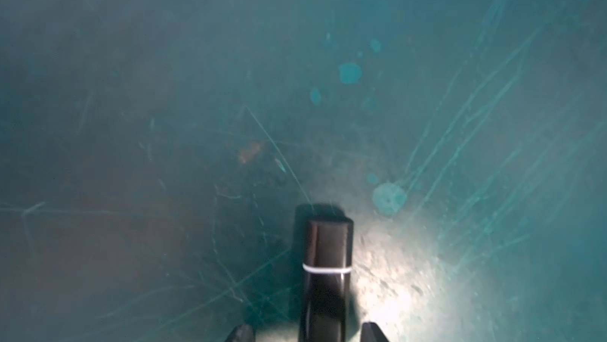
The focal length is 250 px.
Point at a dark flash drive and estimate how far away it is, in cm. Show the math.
Position in the image: (328, 248)
Endpoints: (302, 296), (349, 298)
Span in pixels = sqrt((349 - 302)**2 + (298 - 296)**2) = 47 px
Actual span ~ 1.7 cm
Distance = focal length * actual span / span in pixels = 250 * 1.7 / 47 = 9.0 cm
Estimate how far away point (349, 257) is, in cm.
9.2
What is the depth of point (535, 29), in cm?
9.7
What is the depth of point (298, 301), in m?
0.098
